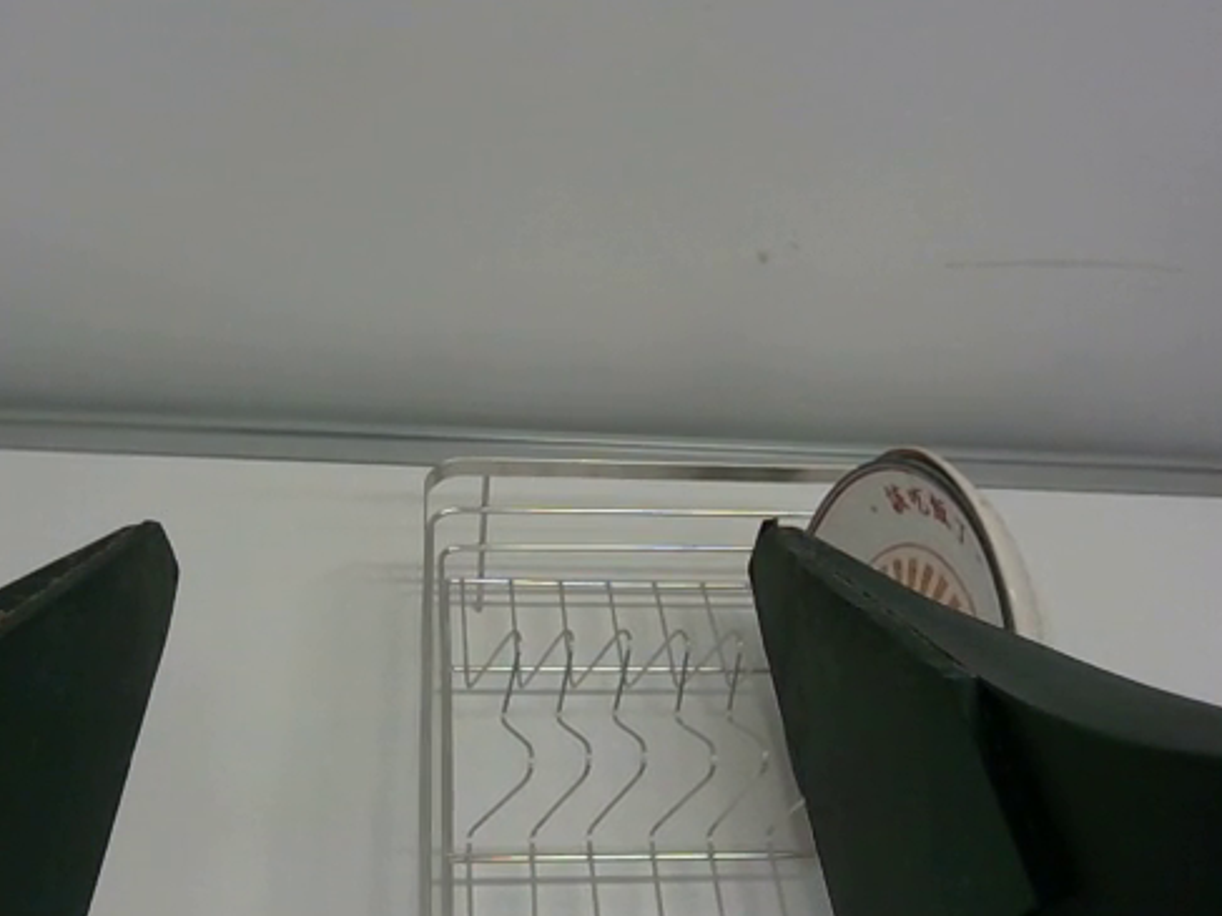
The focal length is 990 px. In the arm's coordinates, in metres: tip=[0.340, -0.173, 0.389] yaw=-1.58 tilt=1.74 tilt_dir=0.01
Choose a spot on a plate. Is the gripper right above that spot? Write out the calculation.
Plate: at (907, 515)
Spot straight below the gripper: below the picture
Offset right in the picture ~ 0.228 m
Offset up in the picture ~ 0.230 m
Picture right, in the arm's axes = (cos(yaw), sin(yaw)) = (cos(-1.58), sin(-1.58)) = (-0.009, -1.000)
Picture up, in the arm's axes = (-sin(yaw), cos(yaw)) = (1.000, -0.009)
Move = offset right * picture right + offset up * picture up = 0.228 * (-0.009, -1.000) + 0.230 * (1.000, -0.009) = (0.228, -0.230) m
Goal = tip + move = (0.340, -0.173) + (0.228, -0.230) = (0.568, -0.403) m
Distance to move = sqrt(0.228**2 + (-0.230)**2) = 0.324 m
Lined up (within 0.02 m)? 0.324 >= 0.02, so no
